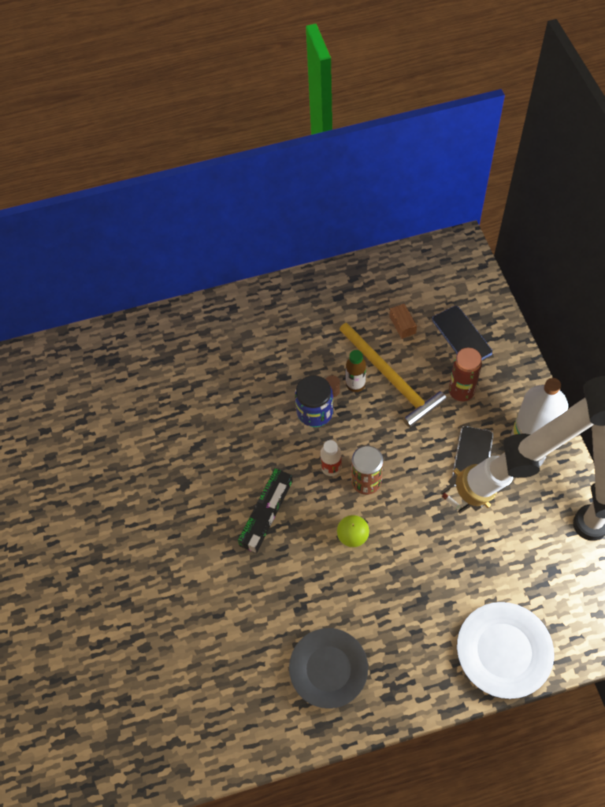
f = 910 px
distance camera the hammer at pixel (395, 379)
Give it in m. 2.12 m from the camera.
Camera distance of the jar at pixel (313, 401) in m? 2.01 m, roughly.
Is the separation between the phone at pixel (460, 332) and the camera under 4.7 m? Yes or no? yes
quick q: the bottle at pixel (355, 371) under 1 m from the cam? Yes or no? no
